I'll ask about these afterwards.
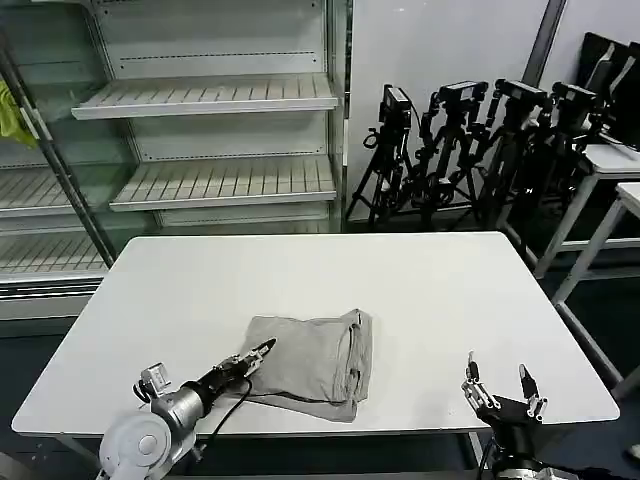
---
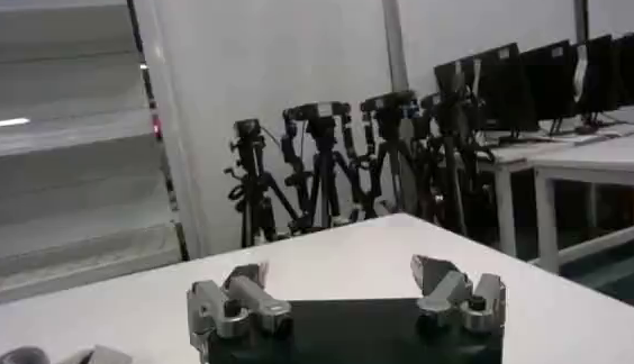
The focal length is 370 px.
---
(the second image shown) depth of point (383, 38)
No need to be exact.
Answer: About 1.9 meters.
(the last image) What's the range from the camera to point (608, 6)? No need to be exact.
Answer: About 2.2 meters.
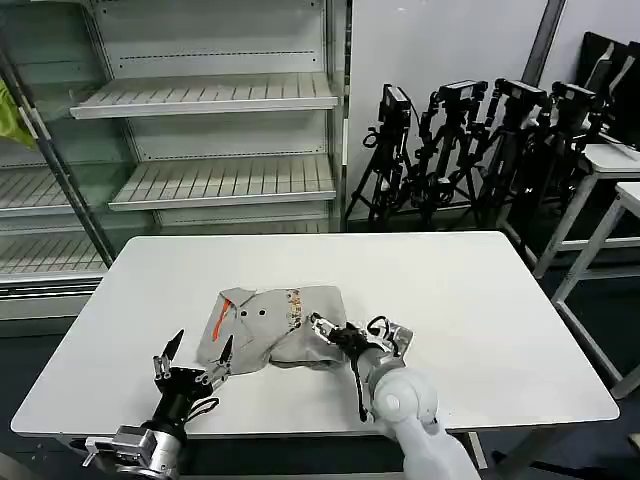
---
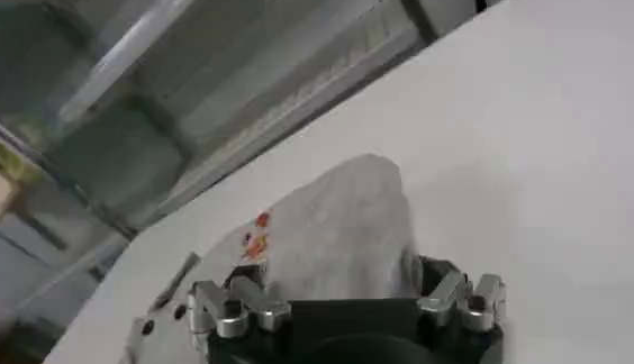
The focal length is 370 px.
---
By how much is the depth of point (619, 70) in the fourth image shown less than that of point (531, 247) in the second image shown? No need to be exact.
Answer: 1.4 meters.
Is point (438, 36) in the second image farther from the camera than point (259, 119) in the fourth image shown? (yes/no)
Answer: Yes.
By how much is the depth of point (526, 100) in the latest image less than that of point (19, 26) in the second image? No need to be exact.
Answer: 0.8 meters.
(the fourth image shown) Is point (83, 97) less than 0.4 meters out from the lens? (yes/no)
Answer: No.
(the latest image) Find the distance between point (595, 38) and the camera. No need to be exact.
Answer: About 0.3 meters.
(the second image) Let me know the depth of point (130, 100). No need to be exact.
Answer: About 1.4 meters.
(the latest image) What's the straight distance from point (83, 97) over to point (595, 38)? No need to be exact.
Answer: About 1.1 meters.
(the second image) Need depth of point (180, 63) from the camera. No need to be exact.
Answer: About 1.6 meters.
